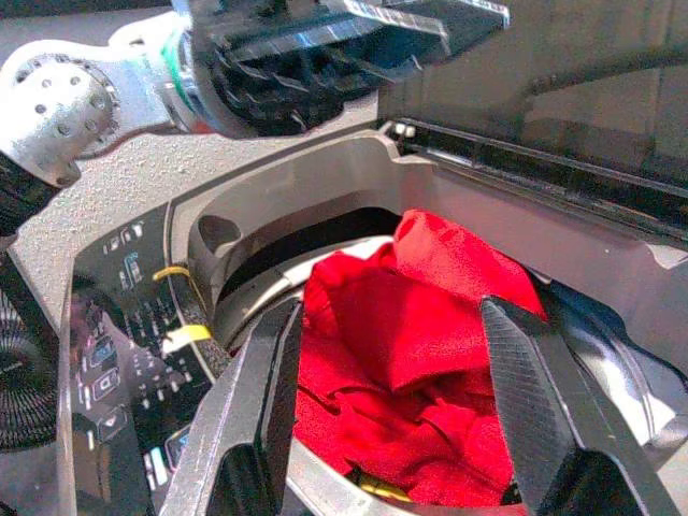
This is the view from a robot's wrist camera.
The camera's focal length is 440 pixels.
- the spot at <245, 373> camera distance: 80 millimetres
- the spot at <172, 130> or the spot at <486, 90> in front: The spot at <172, 130>
- measured depth of the spot at <170, 285>: 315 millimetres
